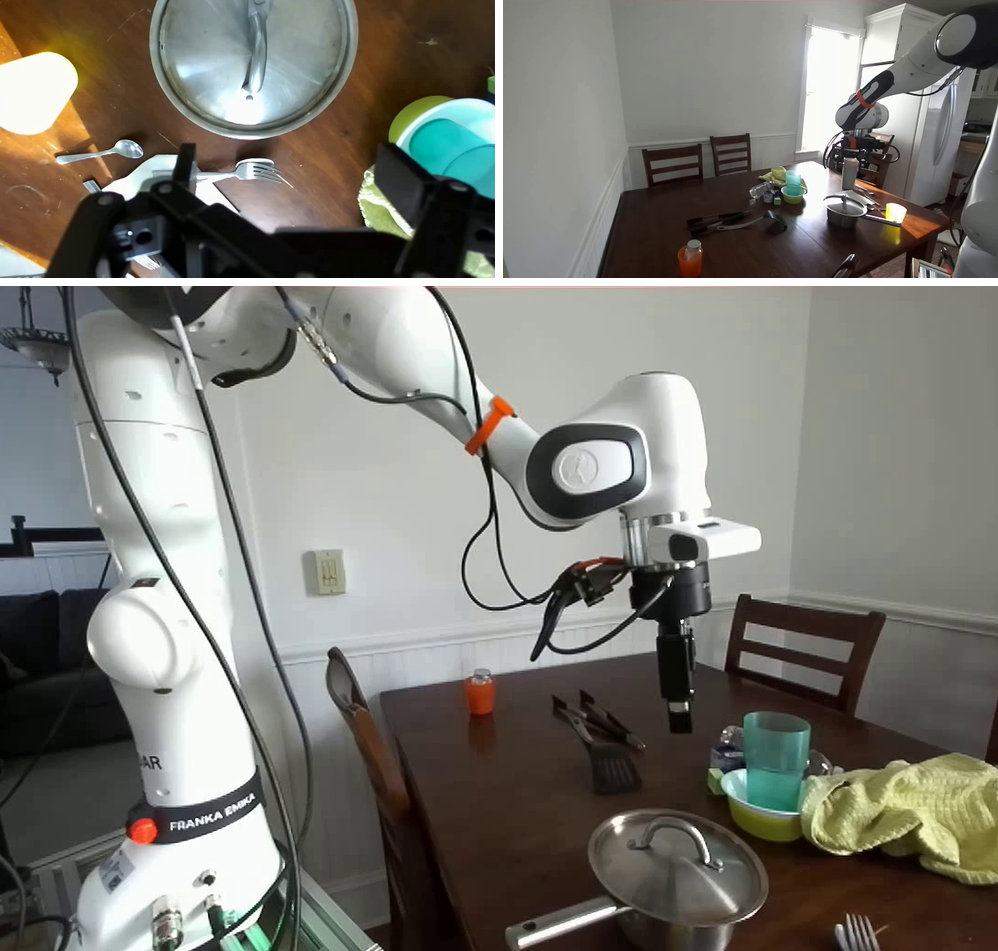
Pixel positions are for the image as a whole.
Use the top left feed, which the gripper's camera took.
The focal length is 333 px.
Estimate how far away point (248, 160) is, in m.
0.463
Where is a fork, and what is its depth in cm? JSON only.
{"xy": [252, 171], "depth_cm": 46.8}
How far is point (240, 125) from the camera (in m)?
0.350
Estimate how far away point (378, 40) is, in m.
0.386
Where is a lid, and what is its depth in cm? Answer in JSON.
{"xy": [214, 33], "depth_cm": 30.0}
